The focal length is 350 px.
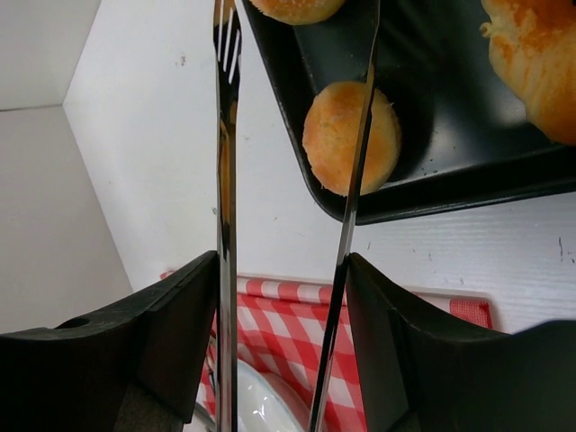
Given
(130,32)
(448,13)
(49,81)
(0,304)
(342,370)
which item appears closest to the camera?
(448,13)

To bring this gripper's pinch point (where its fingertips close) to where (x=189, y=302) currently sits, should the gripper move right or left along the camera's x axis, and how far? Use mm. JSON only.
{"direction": "left", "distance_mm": 26}

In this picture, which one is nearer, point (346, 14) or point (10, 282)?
point (346, 14)

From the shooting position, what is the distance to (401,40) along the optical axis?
19.4 cm

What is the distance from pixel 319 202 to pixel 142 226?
1.591 ft

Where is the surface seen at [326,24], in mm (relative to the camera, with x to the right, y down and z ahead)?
(19, -121, 226)

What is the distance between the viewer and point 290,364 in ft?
1.243

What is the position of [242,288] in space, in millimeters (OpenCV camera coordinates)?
(-60, 84, 394)

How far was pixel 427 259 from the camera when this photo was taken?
22.4 cm

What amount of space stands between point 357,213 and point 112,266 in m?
0.770

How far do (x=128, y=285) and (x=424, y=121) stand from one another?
0.833m

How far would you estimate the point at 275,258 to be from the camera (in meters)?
0.350

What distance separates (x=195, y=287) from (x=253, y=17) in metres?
0.201

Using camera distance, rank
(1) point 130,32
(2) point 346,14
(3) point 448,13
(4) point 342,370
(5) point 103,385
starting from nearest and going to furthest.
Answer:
(5) point 103,385 → (3) point 448,13 → (2) point 346,14 → (4) point 342,370 → (1) point 130,32

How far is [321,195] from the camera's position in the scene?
247 millimetres

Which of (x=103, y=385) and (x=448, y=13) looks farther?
(x=448, y=13)

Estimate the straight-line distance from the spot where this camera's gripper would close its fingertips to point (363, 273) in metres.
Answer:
0.044

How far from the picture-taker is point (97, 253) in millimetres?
809

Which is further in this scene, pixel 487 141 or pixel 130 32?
pixel 130 32

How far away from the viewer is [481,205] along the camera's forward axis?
0.168m

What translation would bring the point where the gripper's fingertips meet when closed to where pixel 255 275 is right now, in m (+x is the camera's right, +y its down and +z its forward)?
(-0.039, 0.050, 0.242)

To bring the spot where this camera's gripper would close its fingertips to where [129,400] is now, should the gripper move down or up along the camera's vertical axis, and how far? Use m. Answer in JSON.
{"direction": "down", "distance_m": 0.019}

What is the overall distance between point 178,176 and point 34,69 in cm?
36.8

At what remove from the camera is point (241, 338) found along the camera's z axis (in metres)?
0.440

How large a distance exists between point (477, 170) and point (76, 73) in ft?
2.309

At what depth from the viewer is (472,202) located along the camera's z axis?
0.559 ft

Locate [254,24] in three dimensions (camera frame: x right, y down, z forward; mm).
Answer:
(-28, -128, 239)
